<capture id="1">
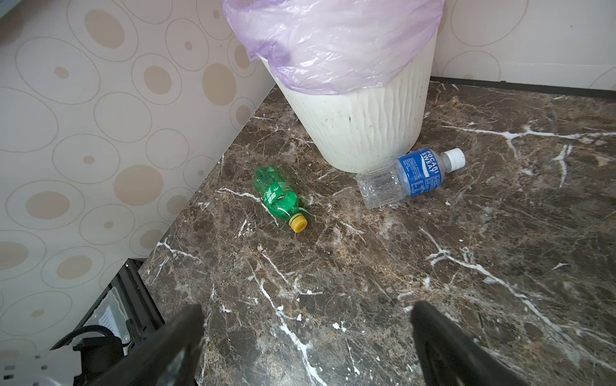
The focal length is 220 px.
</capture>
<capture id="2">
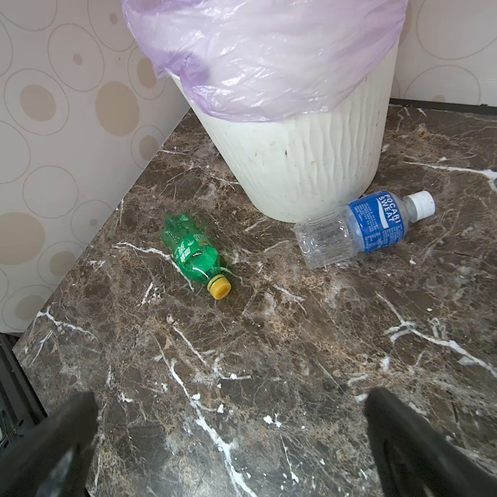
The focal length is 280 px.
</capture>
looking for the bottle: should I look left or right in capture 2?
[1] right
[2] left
[1]
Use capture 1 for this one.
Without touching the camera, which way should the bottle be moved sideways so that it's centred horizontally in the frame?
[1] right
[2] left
[2]
